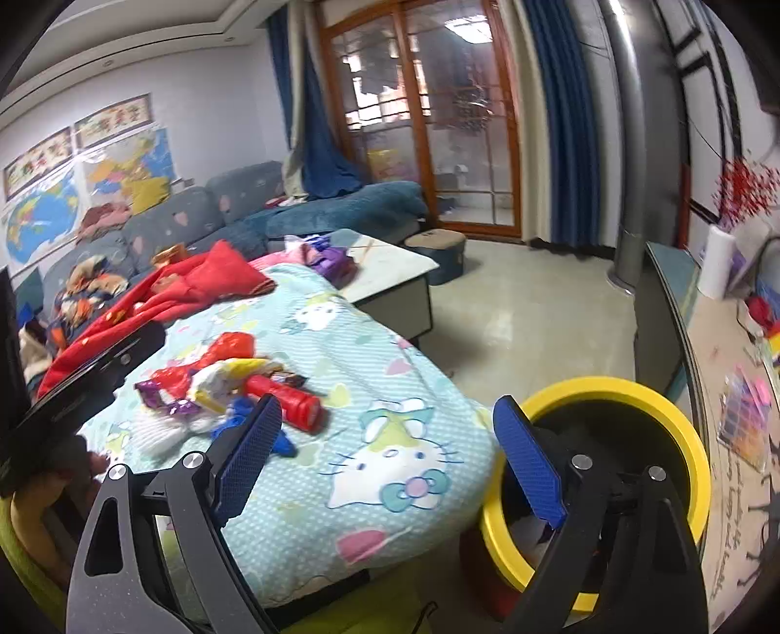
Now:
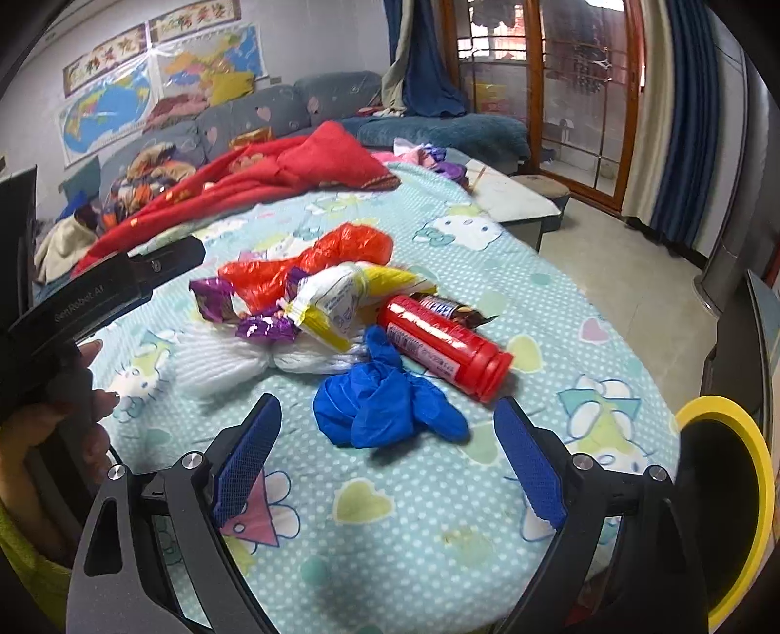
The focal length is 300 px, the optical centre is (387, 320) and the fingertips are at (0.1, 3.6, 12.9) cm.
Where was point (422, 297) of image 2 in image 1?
[273, 373]
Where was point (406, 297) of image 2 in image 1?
[259, 376]
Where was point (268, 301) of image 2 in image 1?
[182, 391]
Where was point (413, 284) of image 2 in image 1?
[263, 366]
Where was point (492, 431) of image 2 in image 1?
[314, 447]
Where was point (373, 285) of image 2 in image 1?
[235, 371]
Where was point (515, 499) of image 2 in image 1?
[326, 486]
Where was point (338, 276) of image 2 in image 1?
[212, 370]
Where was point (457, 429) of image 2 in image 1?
[284, 447]
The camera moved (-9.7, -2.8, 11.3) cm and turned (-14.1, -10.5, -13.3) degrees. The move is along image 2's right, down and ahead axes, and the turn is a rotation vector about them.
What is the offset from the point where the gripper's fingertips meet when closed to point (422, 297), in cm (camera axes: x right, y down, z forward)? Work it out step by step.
Same point in image 1: (273, 373)
Lens distortion: too large to triangulate
Estimated depth ~ 22.5 cm
Right of the camera = (x - centre x) * depth / focal length = (422 - 387) * 22.5 / 300 = 2.6 cm
Down from the camera = (y - centre y) * depth / focal length = (297 - 320) * 22.5 / 300 = -1.7 cm
From the fingertips = (right, down, depth) - fingertips = (2.6, -1.7, 22.5) - (0.1, 3.6, 12.9) = (2.5, -5.3, 9.6) cm
Would the fingertips close on that exact spot? no
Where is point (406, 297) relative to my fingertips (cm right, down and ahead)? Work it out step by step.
Same point in image 1: (259, 376)
Lens distortion: too large to triangulate
Estimated depth ~ 20.9 cm
Right of the camera = (x - centre x) * depth / focal length = (406 - 387) * 20.9 / 300 = 1.3 cm
Down from the camera = (y - centre y) * depth / focal length = (297 - 320) * 20.9 / 300 = -1.6 cm
From the fingertips = (right, down, depth) - fingertips = (1.3, -1.6, 20.9) - (0.1, 3.6, 12.9) = (1.2, -5.2, 8.0) cm
Would the fingertips close on that exact spot? no
